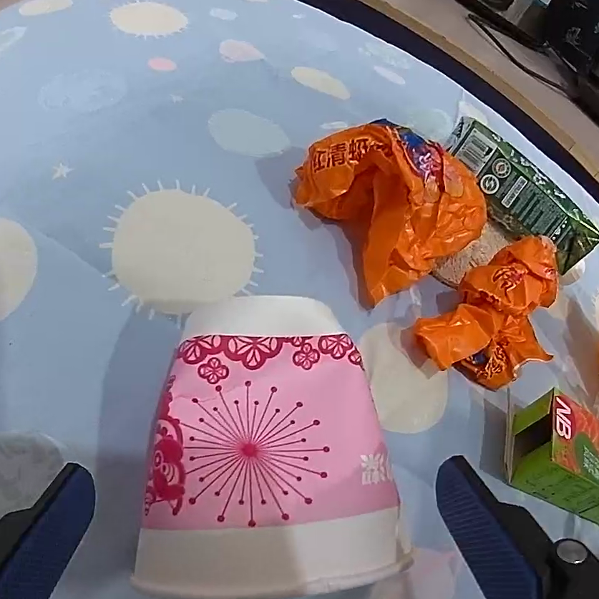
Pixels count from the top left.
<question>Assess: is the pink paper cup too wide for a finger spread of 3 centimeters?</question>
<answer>yes</answer>
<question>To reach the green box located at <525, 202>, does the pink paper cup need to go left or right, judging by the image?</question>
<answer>right</answer>
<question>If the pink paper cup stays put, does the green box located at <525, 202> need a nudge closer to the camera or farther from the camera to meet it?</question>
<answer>closer</answer>
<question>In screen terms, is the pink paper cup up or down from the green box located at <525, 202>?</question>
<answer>down</answer>
